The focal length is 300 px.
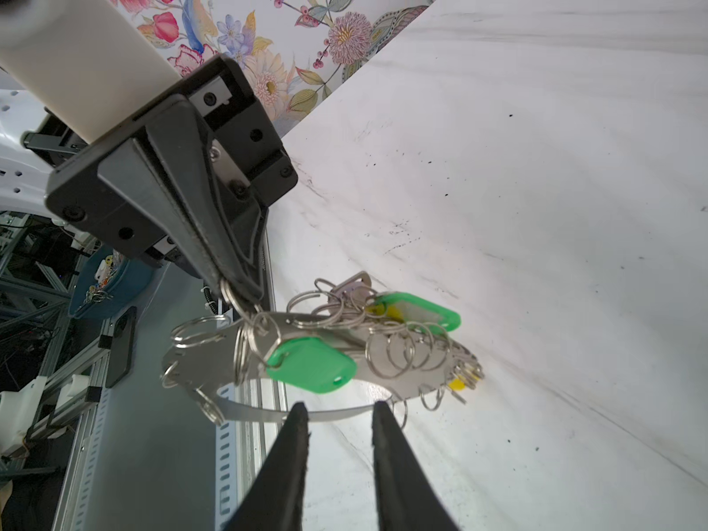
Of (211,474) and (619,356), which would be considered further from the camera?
(211,474)

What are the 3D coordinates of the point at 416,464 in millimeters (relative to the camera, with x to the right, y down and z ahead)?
(14, 43, 71)

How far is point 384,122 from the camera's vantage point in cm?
46.4

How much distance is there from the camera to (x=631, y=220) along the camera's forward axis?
26.1 cm

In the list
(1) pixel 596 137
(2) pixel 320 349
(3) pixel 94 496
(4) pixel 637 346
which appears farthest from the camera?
(3) pixel 94 496

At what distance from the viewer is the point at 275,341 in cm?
10.6

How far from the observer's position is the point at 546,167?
0.31 m

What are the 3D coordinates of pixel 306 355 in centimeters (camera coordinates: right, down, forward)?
(-1.8, 3.1, 11.1)

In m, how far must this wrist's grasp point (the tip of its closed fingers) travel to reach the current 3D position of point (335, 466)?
0.26

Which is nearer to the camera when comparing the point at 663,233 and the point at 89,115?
the point at 89,115

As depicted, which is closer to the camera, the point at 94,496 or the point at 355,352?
the point at 355,352

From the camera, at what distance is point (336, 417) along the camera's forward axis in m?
0.33

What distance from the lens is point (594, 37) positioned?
334 millimetres

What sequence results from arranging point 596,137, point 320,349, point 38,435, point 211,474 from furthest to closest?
point 38,435, point 211,474, point 596,137, point 320,349

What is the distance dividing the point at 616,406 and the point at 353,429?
0.22 meters

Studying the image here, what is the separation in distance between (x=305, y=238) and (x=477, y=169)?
0.837ft

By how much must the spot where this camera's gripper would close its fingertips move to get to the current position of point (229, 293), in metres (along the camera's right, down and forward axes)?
(-0.035, -0.037, 0.000)

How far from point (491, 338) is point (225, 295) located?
25.5cm

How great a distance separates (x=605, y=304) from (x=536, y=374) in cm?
7.4

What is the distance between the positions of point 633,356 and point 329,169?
416 mm

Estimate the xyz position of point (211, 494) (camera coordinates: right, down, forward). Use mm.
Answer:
(-181, 270, 377)

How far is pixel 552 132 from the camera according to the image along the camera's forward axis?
12.61 inches

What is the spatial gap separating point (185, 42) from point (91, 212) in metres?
0.54

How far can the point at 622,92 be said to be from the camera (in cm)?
30.0

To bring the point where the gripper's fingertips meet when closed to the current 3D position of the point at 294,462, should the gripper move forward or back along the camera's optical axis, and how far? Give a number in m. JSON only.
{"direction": "back", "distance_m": 0.024}

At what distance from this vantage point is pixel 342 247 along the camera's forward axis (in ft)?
1.36

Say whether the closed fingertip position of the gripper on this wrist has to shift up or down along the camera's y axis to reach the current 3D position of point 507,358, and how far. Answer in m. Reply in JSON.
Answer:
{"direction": "down", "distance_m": 0.029}
